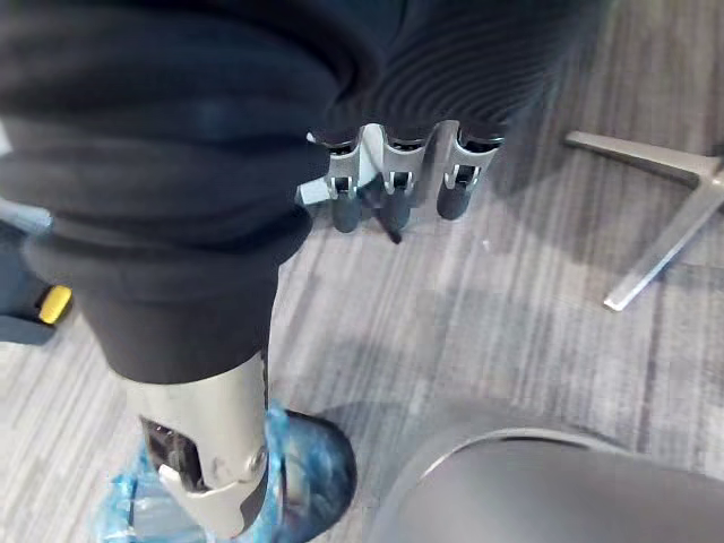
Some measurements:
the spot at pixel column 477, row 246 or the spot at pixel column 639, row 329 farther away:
spot at pixel column 477, row 246
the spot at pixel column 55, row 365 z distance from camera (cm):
91.7
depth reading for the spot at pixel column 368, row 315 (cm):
62.6
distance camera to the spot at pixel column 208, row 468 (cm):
7.6
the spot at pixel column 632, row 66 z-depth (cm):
62.5
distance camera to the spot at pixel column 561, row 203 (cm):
57.6
